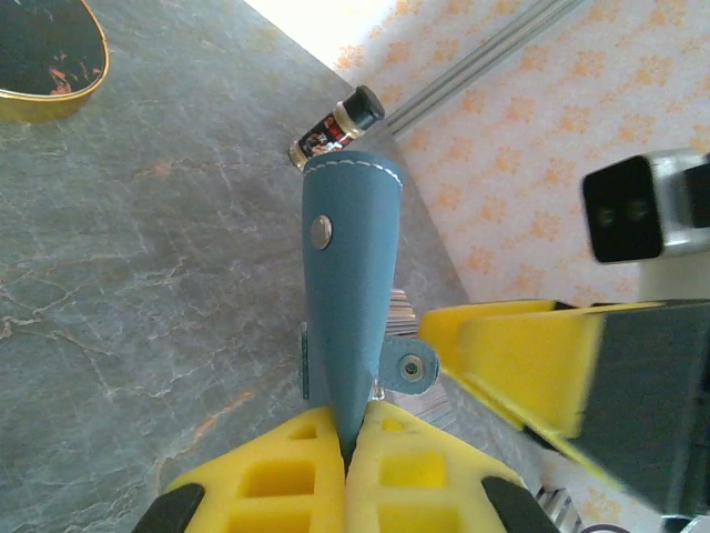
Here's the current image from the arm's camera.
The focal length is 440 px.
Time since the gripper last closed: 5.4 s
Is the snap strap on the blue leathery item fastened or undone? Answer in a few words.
It's undone.

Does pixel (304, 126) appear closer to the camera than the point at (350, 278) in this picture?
No

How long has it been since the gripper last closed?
It has been 5.4 seconds since the gripper last closed.

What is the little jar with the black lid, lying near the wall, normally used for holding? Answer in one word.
Seasoning

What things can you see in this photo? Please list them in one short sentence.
I can see a blue leathery case, a small jar with a black lid, part of a gold-rimmed round container, yellow gripper parts and a black and silver device on a grey marbled surface by a patterned wall.

